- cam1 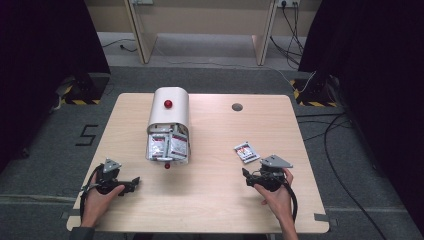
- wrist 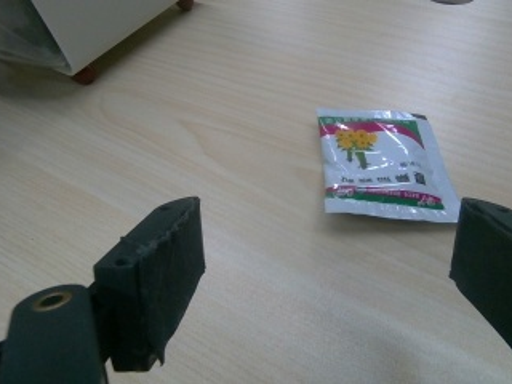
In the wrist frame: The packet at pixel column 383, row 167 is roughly 66 mm across.
